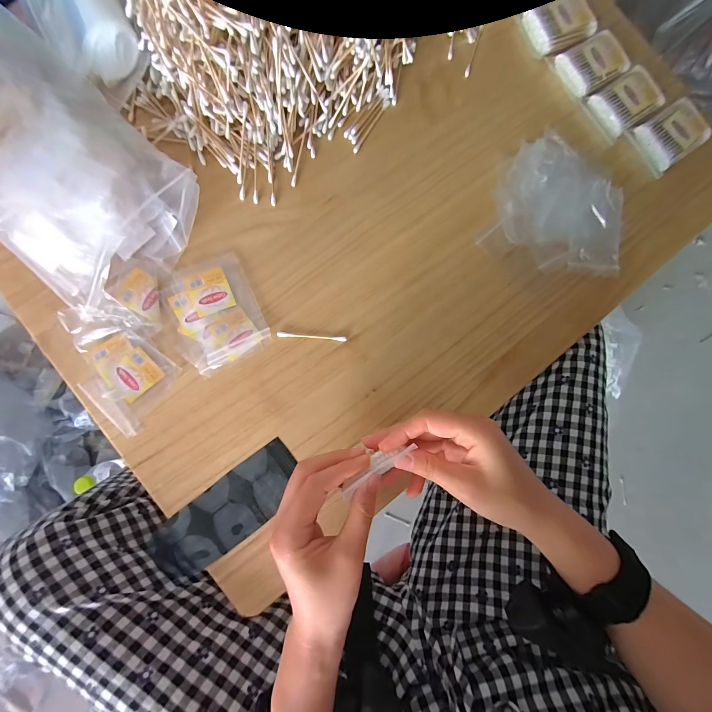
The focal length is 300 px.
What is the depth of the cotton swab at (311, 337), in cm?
31.8
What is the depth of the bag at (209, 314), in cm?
31.2
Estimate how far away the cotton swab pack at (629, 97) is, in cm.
35.9
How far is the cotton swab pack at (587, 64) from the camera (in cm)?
36.1
